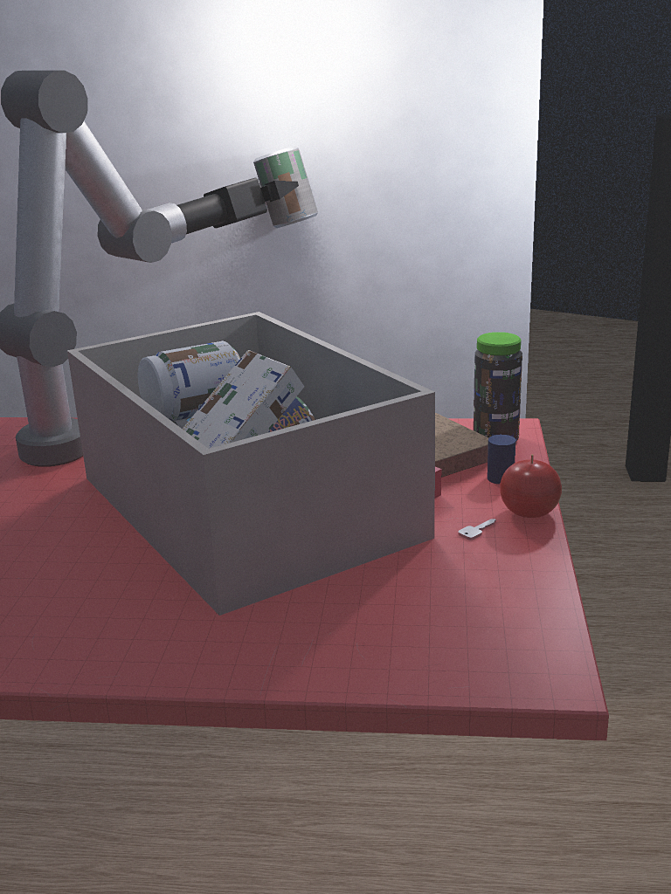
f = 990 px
The distance from the camera to the can at x=295, y=199 is one hundred fifty-two centimetres.
In this image, the depth of the spot at x=185, y=336 is roughly one hundred twenty-five centimetres.
Of the key at x=475, y=531 and the spot at x=252, y=221, the lower depth value goes to the key at x=475, y=531.
